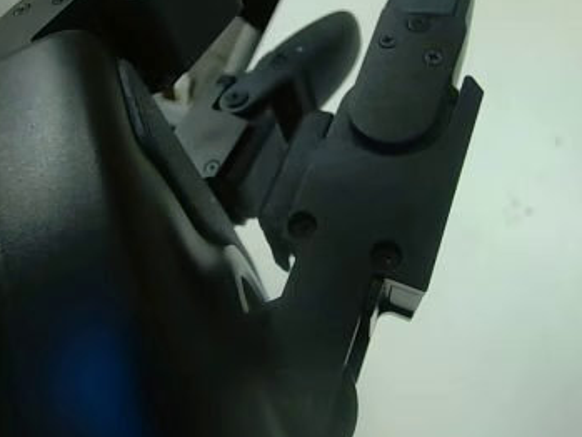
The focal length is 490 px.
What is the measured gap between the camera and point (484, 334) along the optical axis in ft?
0.848

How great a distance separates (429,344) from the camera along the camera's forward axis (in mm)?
284

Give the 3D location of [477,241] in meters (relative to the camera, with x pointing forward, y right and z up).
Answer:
(0.267, 0.098, -0.011)

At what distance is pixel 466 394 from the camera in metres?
0.263

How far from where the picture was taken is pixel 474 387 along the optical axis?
0.853 feet

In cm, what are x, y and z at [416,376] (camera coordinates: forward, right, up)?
(28.9, 6.9, -8.7)

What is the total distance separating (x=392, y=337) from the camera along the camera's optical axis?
305mm

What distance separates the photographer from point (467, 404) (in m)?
0.262

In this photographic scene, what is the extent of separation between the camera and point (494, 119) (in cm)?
26.7

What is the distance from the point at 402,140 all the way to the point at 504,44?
0.806 feet

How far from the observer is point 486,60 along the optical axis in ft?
0.904

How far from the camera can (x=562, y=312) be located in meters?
0.229

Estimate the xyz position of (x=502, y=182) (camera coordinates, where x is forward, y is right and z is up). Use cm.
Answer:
(25.9, 11.0, 1.9)
